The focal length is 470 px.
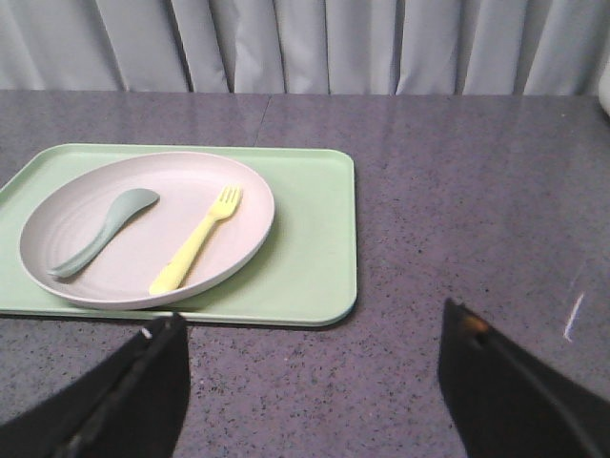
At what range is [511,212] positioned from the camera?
1.568 feet

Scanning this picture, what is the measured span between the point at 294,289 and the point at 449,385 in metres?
0.29

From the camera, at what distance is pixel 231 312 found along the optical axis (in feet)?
1.23

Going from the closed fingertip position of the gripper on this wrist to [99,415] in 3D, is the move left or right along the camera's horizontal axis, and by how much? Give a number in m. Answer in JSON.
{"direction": "left", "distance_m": 0.034}

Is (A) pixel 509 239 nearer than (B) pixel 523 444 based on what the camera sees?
No

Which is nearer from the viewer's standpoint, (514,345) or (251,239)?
(514,345)

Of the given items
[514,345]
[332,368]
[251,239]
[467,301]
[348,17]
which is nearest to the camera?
[514,345]

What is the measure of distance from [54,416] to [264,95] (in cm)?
69.8

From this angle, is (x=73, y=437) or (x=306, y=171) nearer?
(x=73, y=437)

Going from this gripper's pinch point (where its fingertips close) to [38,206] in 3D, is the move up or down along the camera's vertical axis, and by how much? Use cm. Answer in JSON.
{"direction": "up", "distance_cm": 4.3}

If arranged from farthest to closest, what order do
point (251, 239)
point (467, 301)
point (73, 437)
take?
point (251, 239), point (467, 301), point (73, 437)

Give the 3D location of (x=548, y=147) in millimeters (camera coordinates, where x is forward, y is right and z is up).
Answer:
(582, 303, 87)

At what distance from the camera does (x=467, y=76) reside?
0.72 meters

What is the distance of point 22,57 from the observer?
0.75 meters

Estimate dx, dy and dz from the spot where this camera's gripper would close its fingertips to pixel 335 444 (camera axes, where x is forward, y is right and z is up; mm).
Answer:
(177, 18, -108)

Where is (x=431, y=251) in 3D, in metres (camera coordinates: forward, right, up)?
(0.432, 0.119, -0.031)

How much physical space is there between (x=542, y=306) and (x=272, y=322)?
216 millimetres

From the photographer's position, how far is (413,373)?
1.087ft

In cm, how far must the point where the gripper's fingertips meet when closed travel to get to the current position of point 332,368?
23.3

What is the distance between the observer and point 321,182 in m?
0.52

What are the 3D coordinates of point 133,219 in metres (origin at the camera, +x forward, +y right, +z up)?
(0.468, -0.167, -0.002)

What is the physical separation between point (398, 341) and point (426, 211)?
0.17 m

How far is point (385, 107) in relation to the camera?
0.69 meters

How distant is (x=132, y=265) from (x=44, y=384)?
117 mm

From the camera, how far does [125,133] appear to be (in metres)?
0.64

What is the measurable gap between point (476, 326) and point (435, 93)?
70.0 cm

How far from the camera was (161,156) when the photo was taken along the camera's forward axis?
523mm
